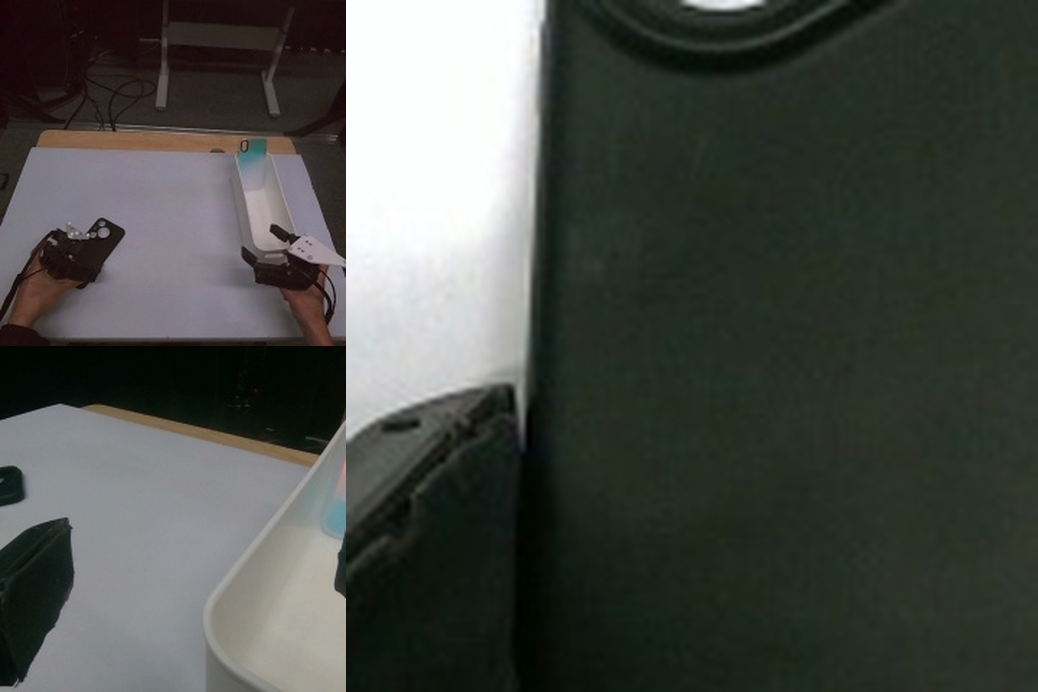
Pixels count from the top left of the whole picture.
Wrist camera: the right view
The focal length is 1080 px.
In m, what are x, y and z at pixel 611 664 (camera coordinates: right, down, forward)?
(-0.006, 0.026, 0.089)

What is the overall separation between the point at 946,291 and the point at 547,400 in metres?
0.035

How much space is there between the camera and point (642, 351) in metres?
0.094

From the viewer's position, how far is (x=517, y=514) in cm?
9.4

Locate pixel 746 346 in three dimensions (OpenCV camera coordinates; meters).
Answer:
(0.005, 0.000, 0.092)

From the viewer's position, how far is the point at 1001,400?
87 mm

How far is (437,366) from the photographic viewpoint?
0.384 feet

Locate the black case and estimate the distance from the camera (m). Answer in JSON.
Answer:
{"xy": [966, 391], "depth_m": 0.088}

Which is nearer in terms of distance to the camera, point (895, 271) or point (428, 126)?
point (895, 271)

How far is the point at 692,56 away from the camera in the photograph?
0.100 meters

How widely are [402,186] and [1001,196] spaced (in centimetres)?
6.5

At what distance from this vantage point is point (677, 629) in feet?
0.292

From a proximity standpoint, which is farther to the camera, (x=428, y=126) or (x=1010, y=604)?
(x=428, y=126)

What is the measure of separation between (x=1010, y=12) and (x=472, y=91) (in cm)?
5.9

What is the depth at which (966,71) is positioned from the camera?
95 millimetres

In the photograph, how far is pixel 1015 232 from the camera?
0.091 meters

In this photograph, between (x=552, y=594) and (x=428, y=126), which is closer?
(x=552, y=594)
